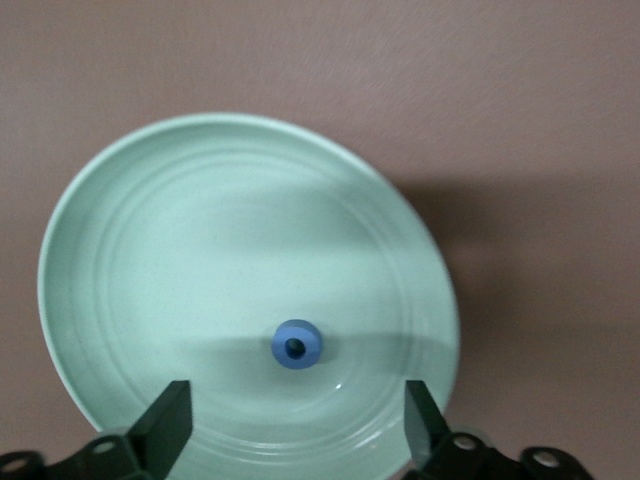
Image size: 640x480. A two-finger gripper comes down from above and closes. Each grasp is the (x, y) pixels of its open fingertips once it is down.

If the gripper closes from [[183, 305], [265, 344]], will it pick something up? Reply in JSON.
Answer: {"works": false, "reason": "misses"}

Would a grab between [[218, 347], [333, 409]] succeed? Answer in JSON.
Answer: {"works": false, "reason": "misses"}

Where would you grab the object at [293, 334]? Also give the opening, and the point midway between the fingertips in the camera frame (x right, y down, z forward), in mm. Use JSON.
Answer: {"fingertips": [[255, 325], [340, 362]], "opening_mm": 46, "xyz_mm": [-13, 50, 193]}

